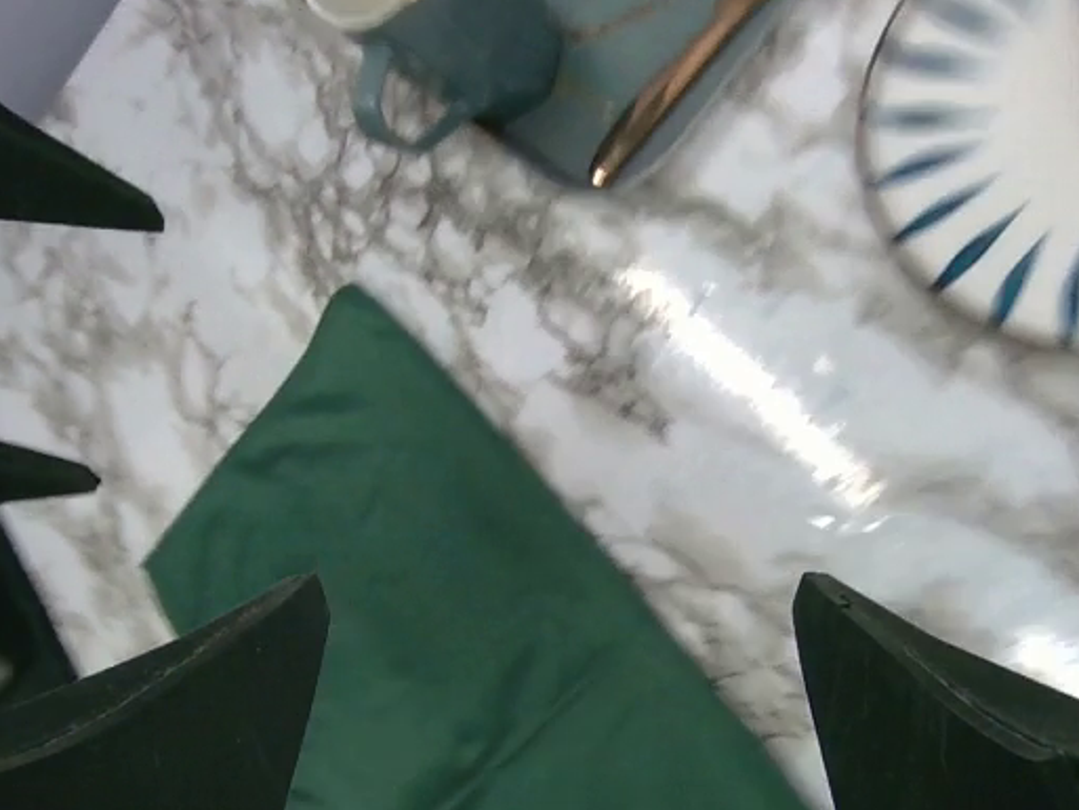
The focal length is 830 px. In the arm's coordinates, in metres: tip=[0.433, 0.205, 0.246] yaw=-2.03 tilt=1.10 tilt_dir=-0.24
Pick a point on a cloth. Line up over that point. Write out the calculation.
Cloth: pixel (531, 806)
Going straight down, the gripper lands at: (789, 615)
Offset right in the picture ~ -0.126 m
Offset up in the picture ~ -0.087 m
Picture right, in the arm's axes = (cos(yaw), sin(yaw)) = (cos(-2.03), sin(-2.03)) = (-0.443, -0.896)
Picture up, in the arm's axes = (-sin(yaw), cos(yaw)) = (0.896, -0.443)
Move = offset right * picture right + offset up * picture up = -0.126 * (-0.443, -0.896) + (-0.087) * (0.896, -0.443) = (-0.022, 0.151) m
Goal = tip + move = (0.433, 0.205) + (-0.022, 0.151) = (0.411, 0.356) m
Length of the move = sqrt((-0.022)**2 + 0.151**2) = 0.153 m
Lined up before moving (within 0.02 m)? 0.153 >= 0.02, so no
